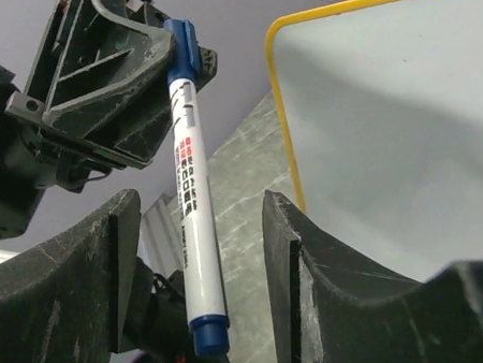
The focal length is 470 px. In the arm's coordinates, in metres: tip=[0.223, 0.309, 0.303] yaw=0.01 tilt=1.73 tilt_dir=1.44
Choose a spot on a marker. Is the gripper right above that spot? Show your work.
Marker: pixel (206, 305)
Spot straight below the gripper: (202, 201)
Offset right in the picture ≈ 0.003 m
Offset up in the picture ≈ -0.039 m
Picture right, in the arm's axes = (cos(yaw), sin(yaw)) = (cos(0.01), sin(0.01)) = (1.000, 0.010)
Picture up, in the arm's axes = (-sin(yaw), cos(yaw)) = (-0.010, 1.000)
Move = offset right × picture right + offset up × picture up = 0.003 × (1.000, 0.010) + (-0.039) × (-0.010, 1.000) = (0.003, -0.039) m
Target = tip + move = (0.223, 0.309) + (0.003, -0.039) = (0.226, 0.270) m
Length of the move = √(0.003² + (-0.039)²) = 0.039 m
Lined up (within 0.02 m)? 0.039 ≥ 0.02, so no
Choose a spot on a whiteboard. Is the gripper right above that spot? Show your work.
Whiteboard: pixel (471, 96)
Spot straight below the gripper: (202, 201)
Offset right in the picture ≈ 0.086 m
Offset up in the picture ≈ 0.074 m
Picture right, in the arm's axes = (cos(yaw), sin(yaw)) = (cos(0.01), sin(0.01)) = (1.000, 0.010)
Picture up, in the arm's axes = (-sin(yaw), cos(yaw)) = (-0.010, 1.000)
Move = offset right × picture right + offset up × picture up = 0.086 × (1.000, 0.010) + 0.074 × (-0.010, 1.000) = (0.085, 0.075) m
Target = tip + move = (0.223, 0.309) + (0.085, 0.075) = (0.308, 0.384) m
Length of the move = √(0.085² + 0.075²) = 0.113 m
Lined up (within 0.02 m)? 0.113 ≥ 0.02, so no
